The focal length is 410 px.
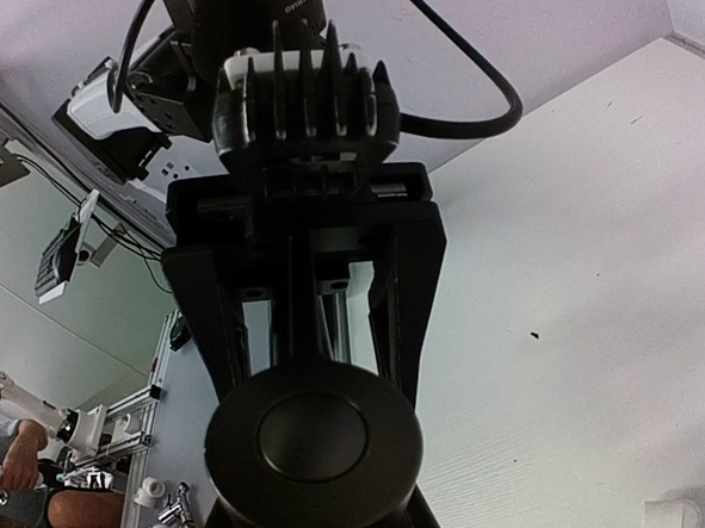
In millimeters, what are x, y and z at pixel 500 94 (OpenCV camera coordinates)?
(246, -281, 614)

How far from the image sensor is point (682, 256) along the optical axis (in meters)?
0.33

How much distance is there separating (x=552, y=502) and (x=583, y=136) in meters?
0.48

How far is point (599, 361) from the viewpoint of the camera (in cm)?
34.1

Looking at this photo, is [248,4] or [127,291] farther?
[127,291]

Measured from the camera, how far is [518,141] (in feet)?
1.96

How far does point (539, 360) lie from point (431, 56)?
46.3 cm

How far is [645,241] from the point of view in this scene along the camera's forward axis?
0.37m

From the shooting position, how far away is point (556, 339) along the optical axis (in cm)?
38.5

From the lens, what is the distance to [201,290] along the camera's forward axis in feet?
0.43

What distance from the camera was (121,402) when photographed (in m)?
0.87

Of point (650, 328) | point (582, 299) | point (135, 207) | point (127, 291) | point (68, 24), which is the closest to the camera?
point (650, 328)

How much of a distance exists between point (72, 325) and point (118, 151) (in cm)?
155.1

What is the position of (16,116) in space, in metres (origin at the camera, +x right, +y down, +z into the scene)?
(-0.618, -0.279, 0.548)

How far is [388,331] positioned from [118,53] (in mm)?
645

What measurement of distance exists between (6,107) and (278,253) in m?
0.78

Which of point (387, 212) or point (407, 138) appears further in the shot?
point (407, 138)

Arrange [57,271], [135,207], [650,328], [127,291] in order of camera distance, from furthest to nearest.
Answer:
1. [127,291]
2. [135,207]
3. [57,271]
4. [650,328]

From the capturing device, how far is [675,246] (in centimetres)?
34.4

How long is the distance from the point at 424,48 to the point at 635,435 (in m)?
0.57

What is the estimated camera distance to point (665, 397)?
0.28m

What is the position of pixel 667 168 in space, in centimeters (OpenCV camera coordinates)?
(38.7, -11.9, 39.5)
